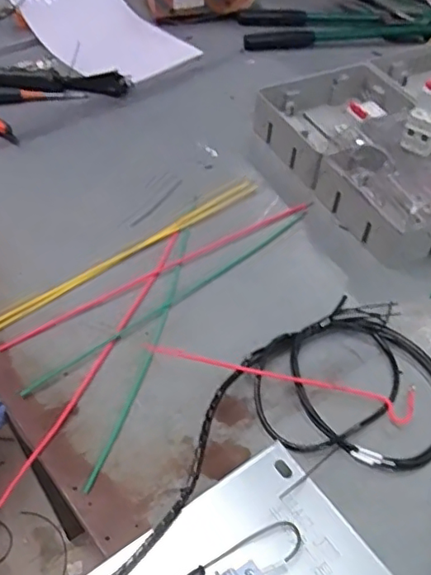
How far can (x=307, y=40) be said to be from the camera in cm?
110.5

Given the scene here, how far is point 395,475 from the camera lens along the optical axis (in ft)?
1.702

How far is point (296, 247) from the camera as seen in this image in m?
0.752

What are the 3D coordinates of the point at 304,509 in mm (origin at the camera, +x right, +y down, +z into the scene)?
(77, 191, 462)

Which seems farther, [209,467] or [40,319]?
[40,319]

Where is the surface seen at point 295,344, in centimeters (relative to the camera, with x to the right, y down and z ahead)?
(8.8, 6.6, 62.7)

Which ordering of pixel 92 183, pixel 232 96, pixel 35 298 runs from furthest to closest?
pixel 232 96
pixel 92 183
pixel 35 298

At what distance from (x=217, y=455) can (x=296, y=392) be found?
11.6 centimetres

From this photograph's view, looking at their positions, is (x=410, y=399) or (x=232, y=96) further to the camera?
(x=232, y=96)

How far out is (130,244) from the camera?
0.734 m

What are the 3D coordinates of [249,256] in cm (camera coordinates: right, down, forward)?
(4.3, -3.4, 73.5)

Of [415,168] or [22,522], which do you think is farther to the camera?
[22,522]

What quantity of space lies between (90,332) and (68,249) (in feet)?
0.461

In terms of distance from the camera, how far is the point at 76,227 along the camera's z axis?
2.458 feet

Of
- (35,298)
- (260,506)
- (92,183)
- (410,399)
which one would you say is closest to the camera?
(260,506)

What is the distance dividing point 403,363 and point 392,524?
0.628 feet

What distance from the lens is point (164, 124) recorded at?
3.051 ft

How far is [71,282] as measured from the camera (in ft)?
2.241

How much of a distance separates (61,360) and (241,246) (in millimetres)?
278

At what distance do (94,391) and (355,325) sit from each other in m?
0.301

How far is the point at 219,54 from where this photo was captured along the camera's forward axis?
1098 mm

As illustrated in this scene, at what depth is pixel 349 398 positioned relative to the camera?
1.906 feet

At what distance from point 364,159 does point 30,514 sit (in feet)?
2.868
